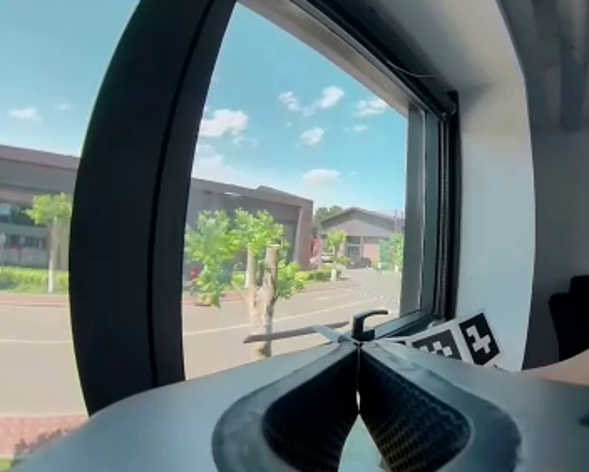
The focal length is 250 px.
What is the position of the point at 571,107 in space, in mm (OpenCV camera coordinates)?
(1553, -752, 799)

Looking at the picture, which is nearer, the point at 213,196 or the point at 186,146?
the point at 186,146

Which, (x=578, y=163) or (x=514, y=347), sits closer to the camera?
(x=514, y=347)

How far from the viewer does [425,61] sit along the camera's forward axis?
647 millimetres

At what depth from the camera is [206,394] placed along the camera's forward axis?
0.072m

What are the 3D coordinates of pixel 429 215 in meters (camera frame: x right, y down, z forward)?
(0.475, -0.073, 0.812)

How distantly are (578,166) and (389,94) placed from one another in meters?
1.520

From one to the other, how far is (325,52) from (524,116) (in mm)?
698

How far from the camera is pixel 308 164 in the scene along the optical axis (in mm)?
527

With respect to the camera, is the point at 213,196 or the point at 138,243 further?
the point at 213,196

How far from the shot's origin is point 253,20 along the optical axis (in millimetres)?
400

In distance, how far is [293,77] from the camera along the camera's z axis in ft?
1.558

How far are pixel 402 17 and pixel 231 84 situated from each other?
512mm

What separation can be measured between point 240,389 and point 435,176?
0.919 metres

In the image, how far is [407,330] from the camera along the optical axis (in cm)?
67.0

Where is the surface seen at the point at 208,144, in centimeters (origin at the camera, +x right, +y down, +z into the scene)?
(-14.1, -14.2, 39.5)

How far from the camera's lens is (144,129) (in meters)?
0.253

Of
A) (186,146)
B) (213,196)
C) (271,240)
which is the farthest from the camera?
(271,240)

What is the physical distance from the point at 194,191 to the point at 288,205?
184 mm

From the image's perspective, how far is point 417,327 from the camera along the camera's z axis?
69.8 centimetres

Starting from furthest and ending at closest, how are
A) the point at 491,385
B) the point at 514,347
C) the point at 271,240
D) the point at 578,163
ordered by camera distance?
1. the point at 578,163
2. the point at 514,347
3. the point at 271,240
4. the point at 491,385

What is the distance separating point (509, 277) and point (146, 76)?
0.977 m

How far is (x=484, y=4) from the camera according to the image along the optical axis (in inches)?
14.16
